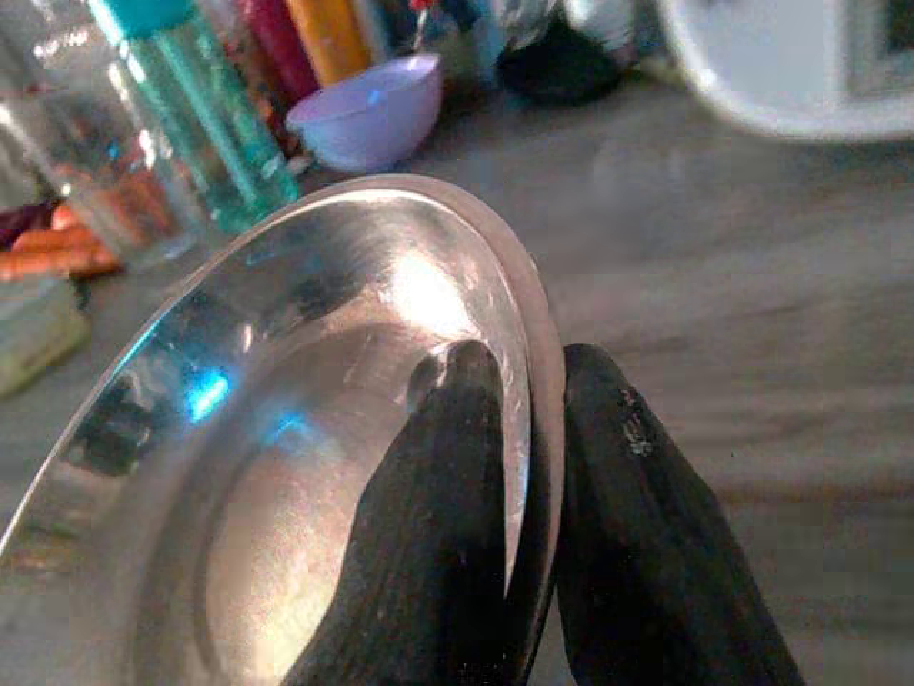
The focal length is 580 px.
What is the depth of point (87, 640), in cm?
15.2
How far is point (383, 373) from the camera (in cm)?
16.1
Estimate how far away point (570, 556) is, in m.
0.067
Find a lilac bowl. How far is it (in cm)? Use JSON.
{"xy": [366, 122], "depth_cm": 43.5}
